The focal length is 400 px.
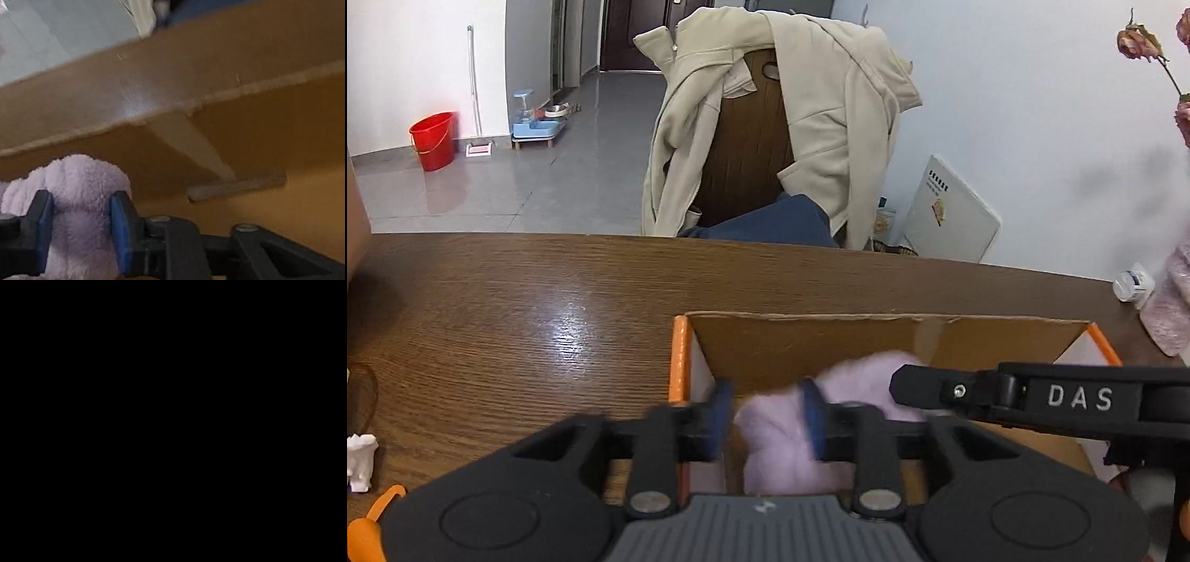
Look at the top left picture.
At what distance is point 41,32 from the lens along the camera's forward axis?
1.96 meters

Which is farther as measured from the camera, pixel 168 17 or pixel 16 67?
pixel 16 67

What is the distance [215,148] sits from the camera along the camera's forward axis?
0.20 meters

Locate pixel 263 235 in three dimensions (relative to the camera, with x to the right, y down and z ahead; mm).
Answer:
(22, 22, 90)

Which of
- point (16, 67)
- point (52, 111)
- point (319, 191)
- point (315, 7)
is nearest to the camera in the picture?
point (319, 191)

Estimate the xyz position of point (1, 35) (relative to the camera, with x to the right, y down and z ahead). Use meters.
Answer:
(-0.991, -0.616, 2.137)

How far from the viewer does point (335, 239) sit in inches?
7.13

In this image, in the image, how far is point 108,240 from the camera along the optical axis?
13.0cm

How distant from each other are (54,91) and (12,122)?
47 millimetres

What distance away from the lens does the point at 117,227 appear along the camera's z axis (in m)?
0.11

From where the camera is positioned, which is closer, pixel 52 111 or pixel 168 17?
pixel 52 111

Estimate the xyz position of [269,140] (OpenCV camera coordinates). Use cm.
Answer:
(4.9, 0.1, 19.5)

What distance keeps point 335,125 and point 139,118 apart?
0.10 metres

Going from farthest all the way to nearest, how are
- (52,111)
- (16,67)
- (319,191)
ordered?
(16,67) → (52,111) → (319,191)

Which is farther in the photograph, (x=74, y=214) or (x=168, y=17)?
(x=168, y=17)

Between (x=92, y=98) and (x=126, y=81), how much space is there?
3.1cm

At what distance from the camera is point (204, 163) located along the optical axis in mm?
209

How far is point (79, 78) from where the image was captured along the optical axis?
0.33m

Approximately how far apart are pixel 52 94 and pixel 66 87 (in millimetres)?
14

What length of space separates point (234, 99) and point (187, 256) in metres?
0.11

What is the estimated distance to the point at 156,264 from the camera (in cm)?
9.2

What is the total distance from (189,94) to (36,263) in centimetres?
20.2

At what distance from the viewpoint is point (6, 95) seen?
0.36 metres
